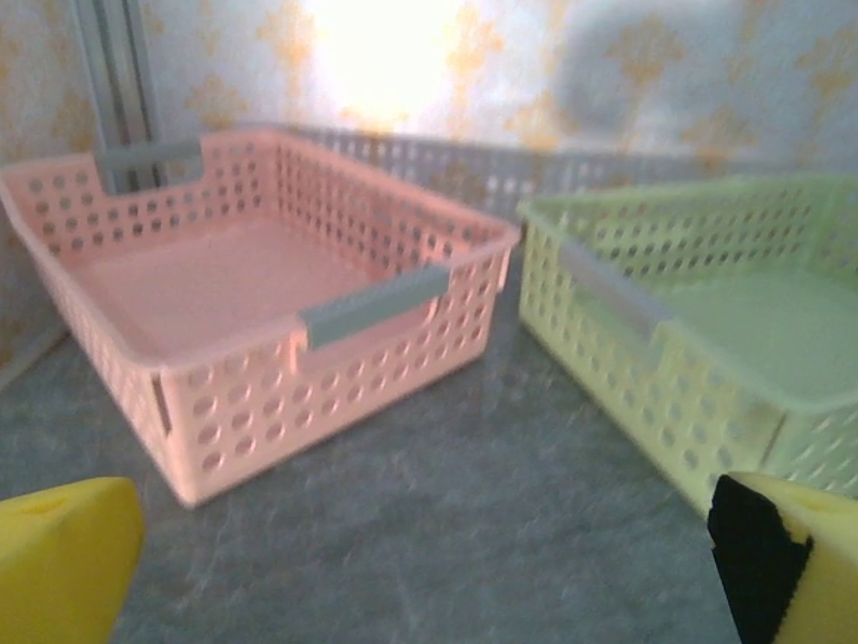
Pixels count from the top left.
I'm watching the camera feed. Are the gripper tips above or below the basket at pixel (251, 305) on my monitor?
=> below
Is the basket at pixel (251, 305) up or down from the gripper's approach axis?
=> down
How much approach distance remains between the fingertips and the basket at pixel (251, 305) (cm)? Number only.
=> 28.3
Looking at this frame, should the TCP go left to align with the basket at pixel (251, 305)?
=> yes
